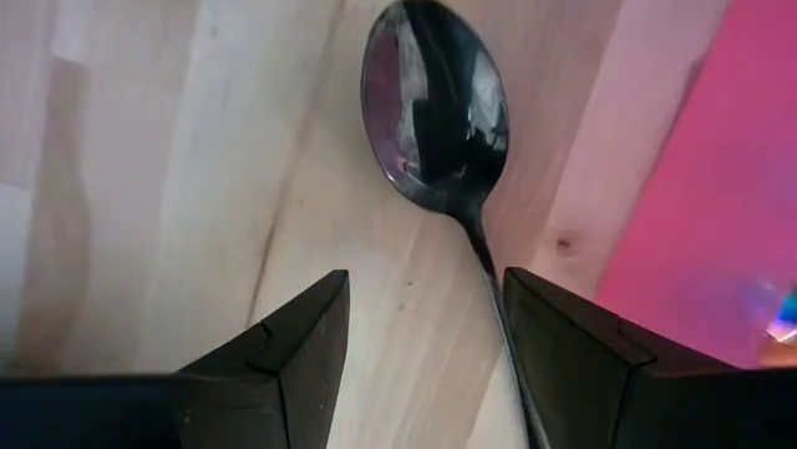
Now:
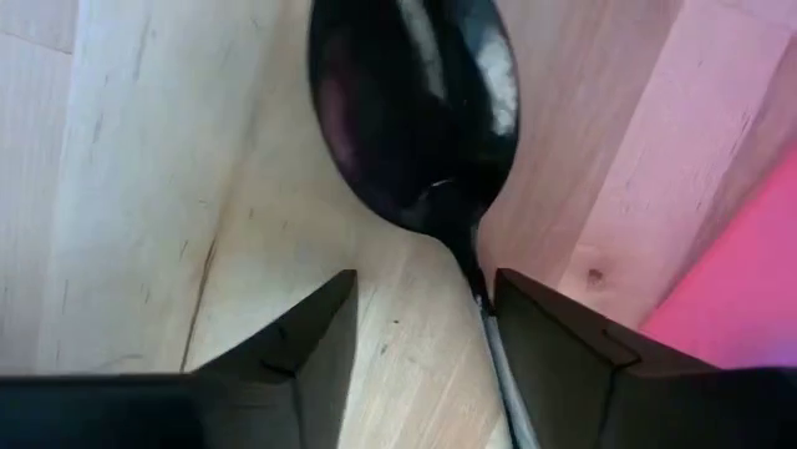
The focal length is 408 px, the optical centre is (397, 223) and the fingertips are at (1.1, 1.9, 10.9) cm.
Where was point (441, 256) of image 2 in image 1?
[445, 231]
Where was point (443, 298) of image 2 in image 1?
[450, 263]
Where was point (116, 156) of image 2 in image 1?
[205, 164]
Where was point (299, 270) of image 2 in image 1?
[336, 247]
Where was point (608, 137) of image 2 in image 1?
[567, 128]
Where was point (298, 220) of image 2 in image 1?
[337, 208]
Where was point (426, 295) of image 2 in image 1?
[435, 262]
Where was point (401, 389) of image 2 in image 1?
[416, 341]
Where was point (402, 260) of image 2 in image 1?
[414, 235]
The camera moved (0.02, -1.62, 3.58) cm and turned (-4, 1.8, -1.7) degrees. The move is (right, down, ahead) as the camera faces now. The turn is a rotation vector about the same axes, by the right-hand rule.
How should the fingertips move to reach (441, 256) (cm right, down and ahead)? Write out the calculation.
Match in image 1: (445, 231)
Lens distortion: small
With the camera's turn undone = (445, 231) rotated by (4, -1.8, 1.7) degrees = (432, 204)
Shift in y = 204 − 256 = -52 px
Pixels from centre = 204 − 223 = -19 px
Depth = (focal length × move down − pixels from centre × move ahead) / shift = (408 × (-1.62) − (-19) × 3.58) / (-52) = (-660.96 − (-68.02)) / (-52) = -592.94 / (-52) = 11.4 cm
Right of the camera = (x − centre x) × depth / focal length = (441 − 397) × 11.4 / 408 = 1.2 cm
Down from the camera = (y − centre y) × depth / focal length = (256 − 223) × 11.4 / 408 = 0.9 cm
Offset = (right, down, depth) − fingertips = (1.2, 0.9, 11.4) − (1.1, 1.9, 10.9) = (0.1, -1.0, 0.5) cm
Is that point where the fingertips would close? maybe
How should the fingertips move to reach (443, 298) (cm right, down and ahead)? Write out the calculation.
Match in image 1: (450, 263)
Lens distortion: small
With the camera's turn undone = (450, 263) rotated by (4, -1.8, 1.7) degrees = (436, 236)
Shift in y = 236 − 298 = -62 px
Pixels from centre = 236 − 223 = 13 px
Depth = (focal length × move down − pixels from centre × move ahead) / shift = (408 × (-1.62) − 13 × 3.58) / (-62) = (-660.96 − 46.54) / (-62) = -707.5 / (-62) = 11.4 cm
Right of the camera = (x − centre x) × depth / focal length = (443 − 397) × 11.4 / 408 = 1.3 cm
Down from the camera = (y − centre y) × depth / focal length = (298 − 223) × 11.4 / 408 = 2.1 cm
Offset = (right, down, depth) − fingertips = (1.3, 2.1, 11.4) − (1.1, 1.9, 10.9) = (0.2, 0.2, 0.5) cm
Is that point where the fingertips would close? yes
